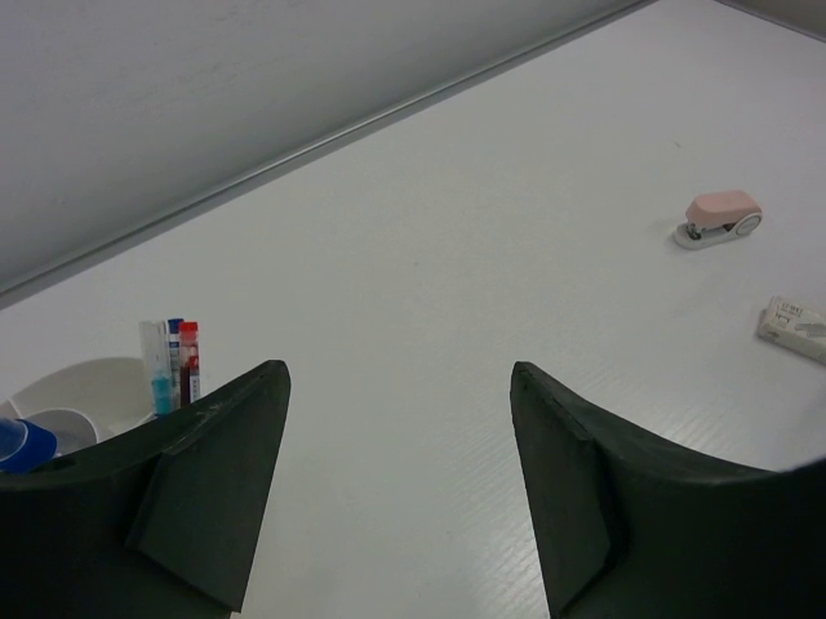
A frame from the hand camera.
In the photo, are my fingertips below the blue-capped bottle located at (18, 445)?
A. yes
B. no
B
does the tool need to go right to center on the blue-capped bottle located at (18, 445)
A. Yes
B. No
B
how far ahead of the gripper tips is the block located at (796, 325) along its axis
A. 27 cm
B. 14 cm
B
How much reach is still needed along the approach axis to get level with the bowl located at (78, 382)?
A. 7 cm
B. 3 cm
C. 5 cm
A
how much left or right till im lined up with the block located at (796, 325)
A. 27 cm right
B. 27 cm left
A
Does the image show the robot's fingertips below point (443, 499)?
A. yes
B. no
B
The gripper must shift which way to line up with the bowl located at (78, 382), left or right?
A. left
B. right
A
